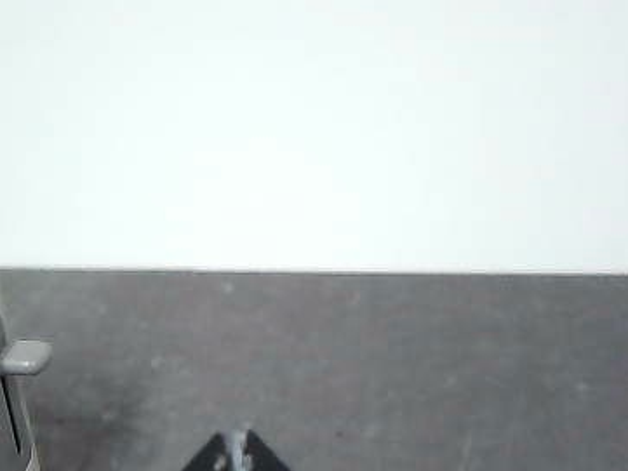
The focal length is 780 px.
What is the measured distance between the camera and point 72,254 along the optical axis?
85.6 cm

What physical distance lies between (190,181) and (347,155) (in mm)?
163

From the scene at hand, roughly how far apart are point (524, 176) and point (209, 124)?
0.309m

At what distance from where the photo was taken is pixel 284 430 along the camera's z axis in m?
0.589

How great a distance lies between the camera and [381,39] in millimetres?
747

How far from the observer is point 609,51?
73.7 cm

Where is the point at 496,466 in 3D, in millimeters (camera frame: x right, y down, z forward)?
(126, 160, 546)

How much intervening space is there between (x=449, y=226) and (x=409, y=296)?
0.083 metres

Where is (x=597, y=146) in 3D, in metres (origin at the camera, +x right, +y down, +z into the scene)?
(0.259, -0.080, 0.767)

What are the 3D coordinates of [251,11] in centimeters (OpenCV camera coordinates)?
(-5.9, -20.7, 74.6)

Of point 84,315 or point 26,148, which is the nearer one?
point 84,315

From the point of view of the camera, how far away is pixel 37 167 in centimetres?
82.1

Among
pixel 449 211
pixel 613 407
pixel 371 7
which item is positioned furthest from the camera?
pixel 449 211

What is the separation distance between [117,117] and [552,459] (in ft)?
1.693

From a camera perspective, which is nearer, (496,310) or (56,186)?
(496,310)

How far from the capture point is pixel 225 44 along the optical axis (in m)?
0.759

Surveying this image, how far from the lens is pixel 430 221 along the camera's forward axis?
807 millimetres

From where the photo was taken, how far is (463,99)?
76.1 cm

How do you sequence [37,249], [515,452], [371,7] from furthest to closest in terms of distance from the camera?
[37,249] → [371,7] → [515,452]

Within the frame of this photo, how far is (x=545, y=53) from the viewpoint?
0.741 m

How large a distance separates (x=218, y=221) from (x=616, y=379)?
40.7 cm

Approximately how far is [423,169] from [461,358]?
0.204m

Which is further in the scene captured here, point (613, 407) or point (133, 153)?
point (133, 153)
